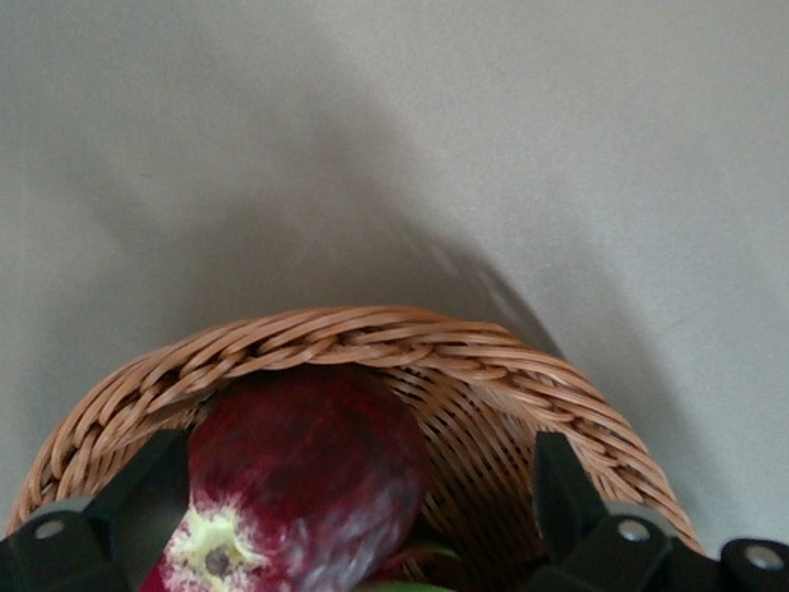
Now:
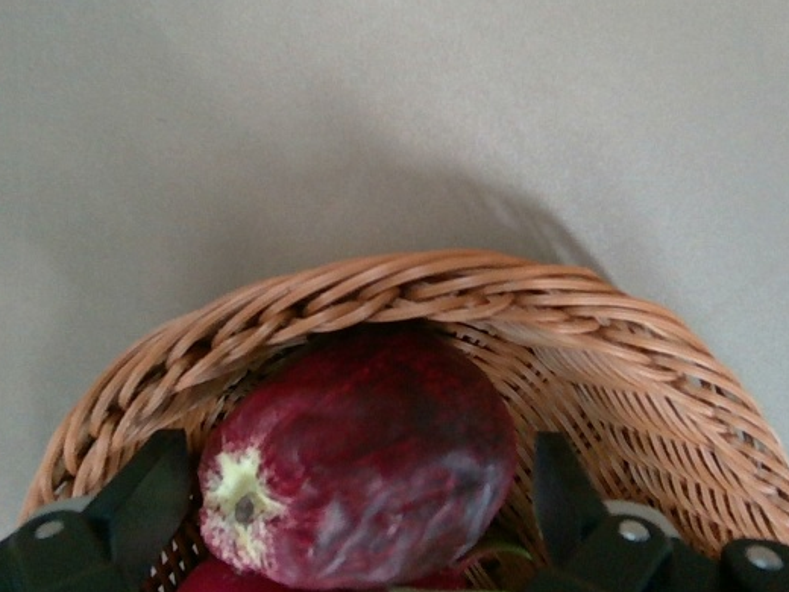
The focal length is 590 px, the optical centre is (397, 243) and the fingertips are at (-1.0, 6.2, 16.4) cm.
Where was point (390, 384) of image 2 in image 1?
[344, 431]
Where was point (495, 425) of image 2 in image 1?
[418, 452]
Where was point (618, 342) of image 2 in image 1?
[523, 388]
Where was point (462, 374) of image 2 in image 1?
[393, 411]
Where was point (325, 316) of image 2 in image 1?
[275, 357]
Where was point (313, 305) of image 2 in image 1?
[265, 347]
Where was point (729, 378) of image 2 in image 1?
[619, 422]
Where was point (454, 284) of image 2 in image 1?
[385, 334]
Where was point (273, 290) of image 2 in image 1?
[231, 334]
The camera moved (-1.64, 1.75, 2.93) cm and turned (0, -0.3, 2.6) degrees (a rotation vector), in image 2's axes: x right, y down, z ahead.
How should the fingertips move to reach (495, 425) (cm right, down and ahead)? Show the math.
Match in image 1: (418, 452)
Lens distortion: small
With the camera's turn undone = (418, 452) rotated by (0, 0.3, -2.6) degrees = (431, 451)
Shift in x = 431 - 495 = -64 px
Pixels from centre = 431 - 397 = 34 px
Depth = (focal length × move right - pixels from centre × move ahead) / shift = (590 × (-1.64) - 34 × 2.93) / (-64) = (-967.6 - 99.62) / (-64) = -1067.22 / (-64) = 16.7 cm
Right of the camera = (x - centre x) × depth / focal length = (495 - 397) × 16.7 / 590 = 2.8 cm
Down from the camera = (y - centre y) × depth / focal length = (425 - 243) × 16.7 / 590 = 5.2 cm
From the fingertips = (right, down, depth) - fingertips = (2.8, 5.2, 16.7) - (-1.0, 6.2, 16.4) = (3.8, -1.0, 0.3) cm
Between the fingers? maybe
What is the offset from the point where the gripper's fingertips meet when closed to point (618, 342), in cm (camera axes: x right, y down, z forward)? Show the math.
Match in image 1: (523, 388)
Lens distortion: small
With the camera's turn undone = (523, 388) rotated by (0, 0.3, -2.6) degrees = (533, 382)
Shift in x = 533 - 618 = -85 px
Pixels from centre = 533 - 397 = 136 px
Depth = (focal length × move right - pixels from centre × move ahead) / shift = (590 × (-1.64) - 136 × 2.93) / (-85) = (-967.6 - 398.48) / (-85) = -1366.08 / (-85) = 16.1 cm
Right of the camera = (x - centre x) × depth / focal length = (618 - 397) × 16.1 / 590 = 6.0 cm
Down from the camera = (y - centre y) × depth / focal length = (342 - 243) × 16.1 / 590 = 2.7 cm
From the fingertips = (right, down, depth) - fingertips = (6.0, 2.7, 16.1) - (-1.0, 6.2, 16.4) = (7.0, -3.5, -0.3) cm
Between the fingers? no
